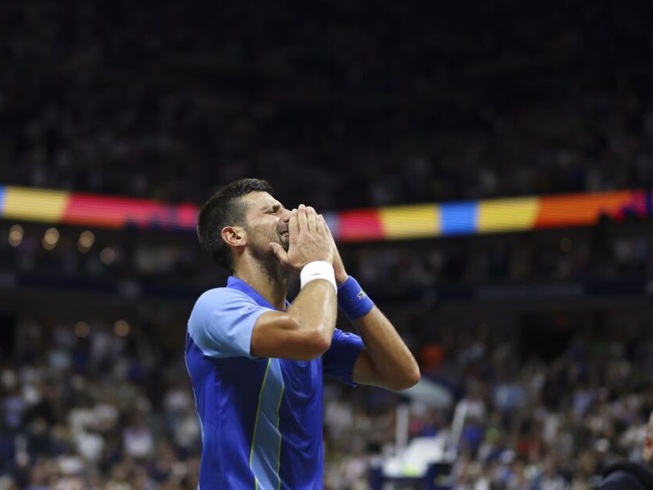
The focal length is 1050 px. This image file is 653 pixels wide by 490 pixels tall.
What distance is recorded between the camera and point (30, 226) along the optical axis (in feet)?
104

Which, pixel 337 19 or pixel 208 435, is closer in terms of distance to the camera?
pixel 208 435

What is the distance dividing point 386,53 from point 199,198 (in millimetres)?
10603

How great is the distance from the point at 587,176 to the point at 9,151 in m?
17.4

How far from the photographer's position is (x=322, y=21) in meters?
40.1

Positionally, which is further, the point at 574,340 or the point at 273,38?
the point at 273,38

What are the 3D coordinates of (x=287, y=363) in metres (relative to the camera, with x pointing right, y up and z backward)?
(-0.14, -0.42, -3.73)

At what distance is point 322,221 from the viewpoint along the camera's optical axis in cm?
382

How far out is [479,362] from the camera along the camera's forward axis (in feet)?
90.2

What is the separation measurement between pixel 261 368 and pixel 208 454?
349 millimetres

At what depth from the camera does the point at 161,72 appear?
37.7 meters

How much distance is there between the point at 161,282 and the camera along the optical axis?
31.1 m

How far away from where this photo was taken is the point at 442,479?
10984 millimetres

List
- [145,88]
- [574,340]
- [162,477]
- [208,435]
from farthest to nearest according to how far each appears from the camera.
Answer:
[145,88], [574,340], [162,477], [208,435]

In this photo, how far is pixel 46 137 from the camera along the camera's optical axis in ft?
107

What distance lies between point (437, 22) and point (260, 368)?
3677cm

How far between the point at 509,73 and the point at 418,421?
17770mm

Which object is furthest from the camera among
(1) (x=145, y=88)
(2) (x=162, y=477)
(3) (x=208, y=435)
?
(1) (x=145, y=88)

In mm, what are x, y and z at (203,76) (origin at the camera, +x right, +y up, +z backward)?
(-4504, 6199, -38625)

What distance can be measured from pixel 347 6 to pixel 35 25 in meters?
12.0

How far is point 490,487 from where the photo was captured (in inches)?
693

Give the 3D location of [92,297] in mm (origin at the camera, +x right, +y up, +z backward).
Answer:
(-7014, -1585, -31471)

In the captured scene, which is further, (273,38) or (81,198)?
(273,38)
